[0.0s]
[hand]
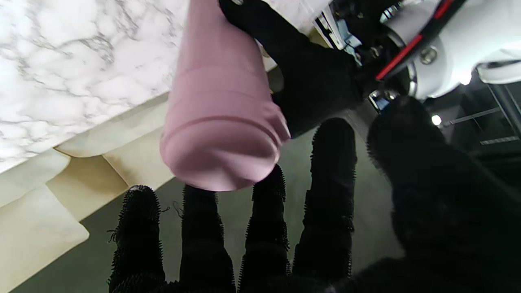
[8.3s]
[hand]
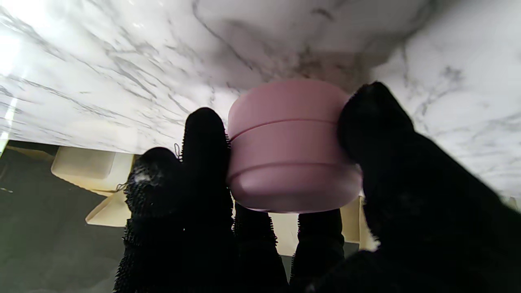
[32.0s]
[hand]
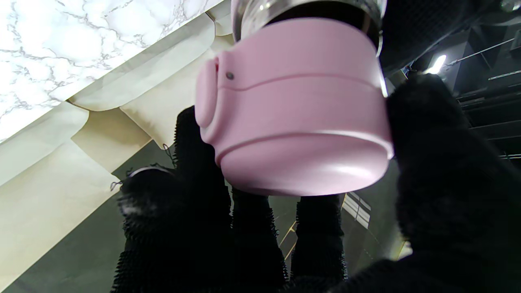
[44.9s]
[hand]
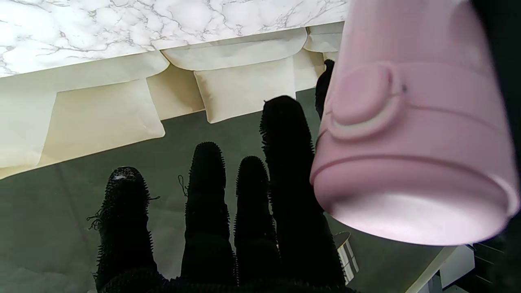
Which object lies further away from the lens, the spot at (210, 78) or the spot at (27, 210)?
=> That's the spot at (210, 78).
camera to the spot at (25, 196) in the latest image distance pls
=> Roughly 44.6cm from the viewpoint.
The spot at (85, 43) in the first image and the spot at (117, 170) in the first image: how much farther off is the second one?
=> It's 31.3cm farther away.
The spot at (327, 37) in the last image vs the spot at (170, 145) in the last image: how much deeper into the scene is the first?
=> Approximately 16.9cm.
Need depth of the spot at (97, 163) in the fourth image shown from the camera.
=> Somewhere near 50.4cm.
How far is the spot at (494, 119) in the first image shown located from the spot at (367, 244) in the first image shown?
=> Roughly 365.2cm.
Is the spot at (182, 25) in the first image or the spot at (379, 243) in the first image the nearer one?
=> The nearer one is the spot at (182, 25) in the first image.
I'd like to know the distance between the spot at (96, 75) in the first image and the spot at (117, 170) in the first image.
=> I'd say 32.5cm.
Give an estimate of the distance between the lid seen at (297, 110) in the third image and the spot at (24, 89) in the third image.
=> I'd say 38.7cm.
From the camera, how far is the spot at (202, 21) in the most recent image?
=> Looks like 37.4cm.
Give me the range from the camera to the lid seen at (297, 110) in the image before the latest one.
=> 6.7cm from the camera.
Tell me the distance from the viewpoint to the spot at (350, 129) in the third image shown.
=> 6.6cm or so.
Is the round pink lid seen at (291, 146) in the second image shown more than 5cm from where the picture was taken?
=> yes
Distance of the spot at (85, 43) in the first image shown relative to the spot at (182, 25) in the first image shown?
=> Somewhere around 13.9cm.
